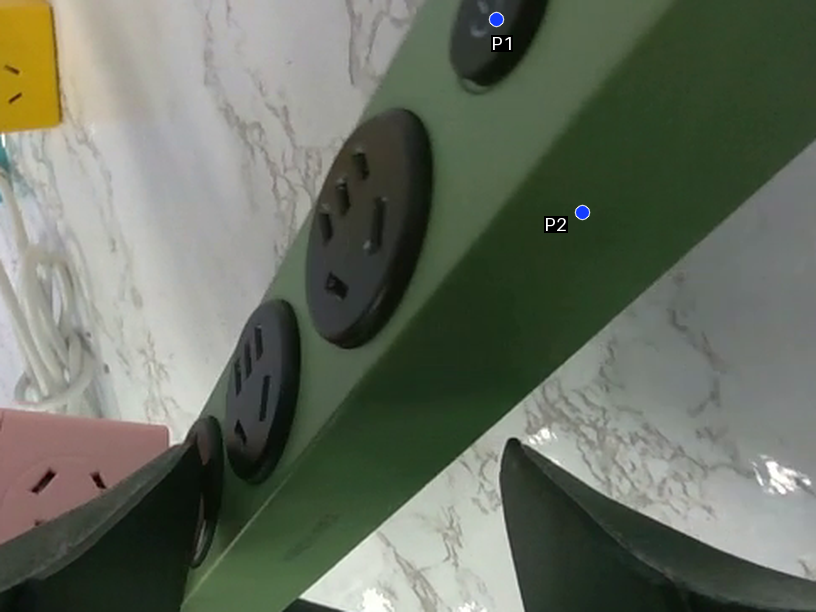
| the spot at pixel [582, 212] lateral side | right |
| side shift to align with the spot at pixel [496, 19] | 0.018 m to the right |
